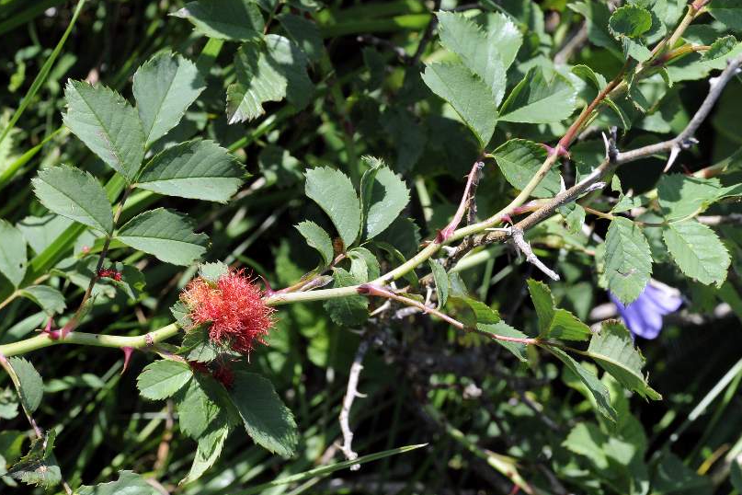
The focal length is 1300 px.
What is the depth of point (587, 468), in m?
0.402
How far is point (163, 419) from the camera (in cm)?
42.0
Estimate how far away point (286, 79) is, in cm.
34.5
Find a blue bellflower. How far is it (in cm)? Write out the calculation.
Location: (648, 308)
Edges: (626, 324), (678, 290)
Size in the image = √((678 − 626)² + (324 − 290)²) = 62 px
Actual size ≈ 1.9 cm
Depth = focal length × actual size ÷ size in the image = 1300 × 1.9 ÷ 62 = 39.8 cm
